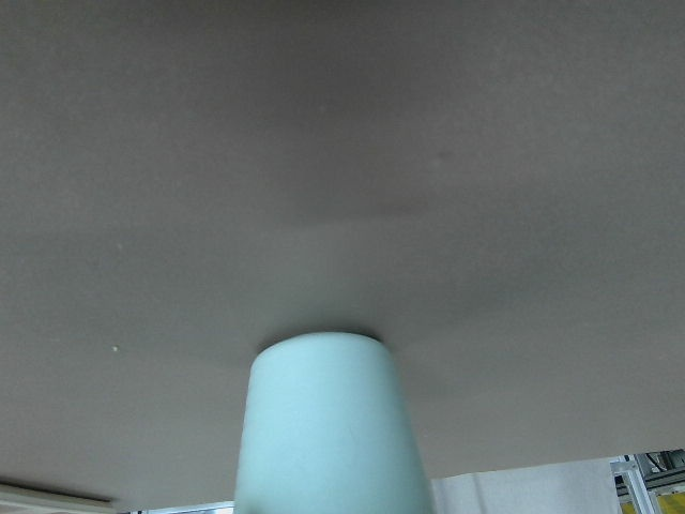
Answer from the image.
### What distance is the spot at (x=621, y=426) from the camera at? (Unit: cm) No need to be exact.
Estimated at 44 cm.

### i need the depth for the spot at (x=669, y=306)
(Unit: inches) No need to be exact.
Around 8 in.

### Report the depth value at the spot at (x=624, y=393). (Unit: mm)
It's 328 mm away.

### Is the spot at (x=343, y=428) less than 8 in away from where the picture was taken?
Yes

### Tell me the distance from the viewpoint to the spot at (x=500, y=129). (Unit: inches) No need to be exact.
Maybe 4 in.

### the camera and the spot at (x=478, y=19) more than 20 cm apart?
No

